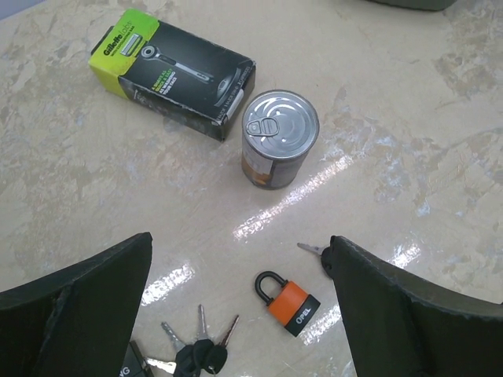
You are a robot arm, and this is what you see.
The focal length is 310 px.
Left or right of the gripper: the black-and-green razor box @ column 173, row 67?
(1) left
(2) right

(1)

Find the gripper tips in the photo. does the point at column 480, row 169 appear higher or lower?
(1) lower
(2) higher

(2)

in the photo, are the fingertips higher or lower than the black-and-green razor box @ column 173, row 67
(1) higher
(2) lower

(2)

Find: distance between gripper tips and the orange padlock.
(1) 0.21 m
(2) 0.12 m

(1)

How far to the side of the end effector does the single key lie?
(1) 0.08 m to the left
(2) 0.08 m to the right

(2)

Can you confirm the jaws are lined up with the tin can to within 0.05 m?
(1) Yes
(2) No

(2)

